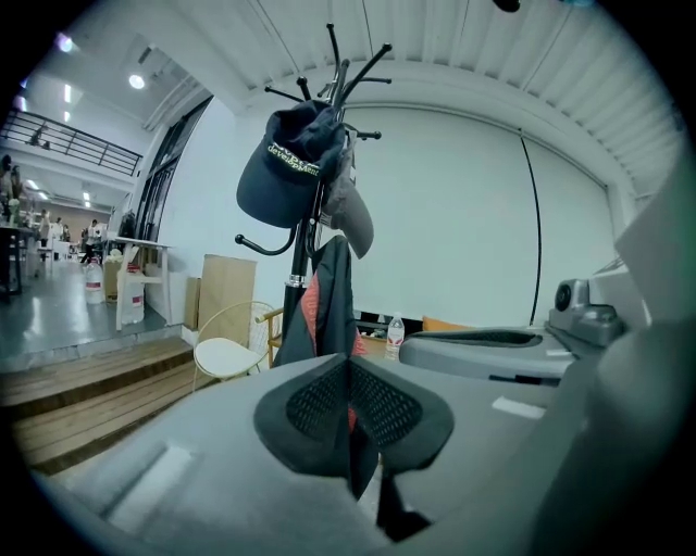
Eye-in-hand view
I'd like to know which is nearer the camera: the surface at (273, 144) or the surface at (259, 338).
The surface at (273, 144), it seems.
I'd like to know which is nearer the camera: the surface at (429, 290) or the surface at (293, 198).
The surface at (293, 198), it seems.
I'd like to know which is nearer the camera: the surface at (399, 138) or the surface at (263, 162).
The surface at (263, 162), it seems.
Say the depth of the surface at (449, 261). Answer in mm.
Somewhere near 993 mm.
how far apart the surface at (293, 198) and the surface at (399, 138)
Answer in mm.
I'd say 1387 mm.
